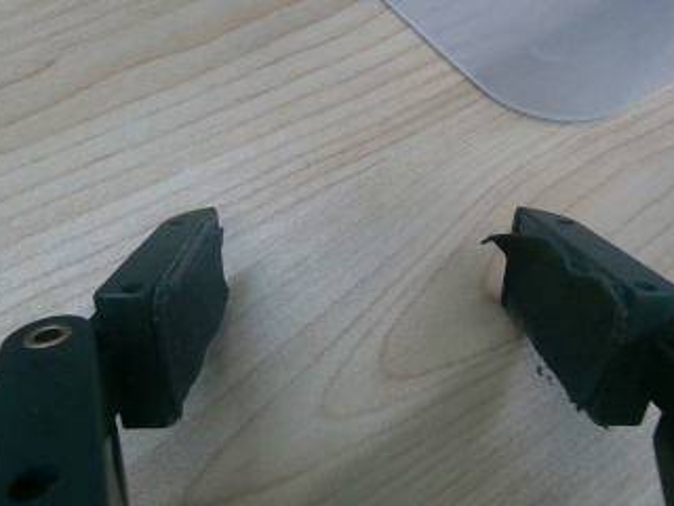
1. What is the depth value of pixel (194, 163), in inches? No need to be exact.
About 5 inches.
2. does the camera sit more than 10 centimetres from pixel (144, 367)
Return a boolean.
False
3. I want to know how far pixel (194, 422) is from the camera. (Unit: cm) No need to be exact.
About 10 centimetres.
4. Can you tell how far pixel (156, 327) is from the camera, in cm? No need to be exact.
About 7 centimetres.
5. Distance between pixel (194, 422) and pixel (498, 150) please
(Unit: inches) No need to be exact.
About 4 inches.
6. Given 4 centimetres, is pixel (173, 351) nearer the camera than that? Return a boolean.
False
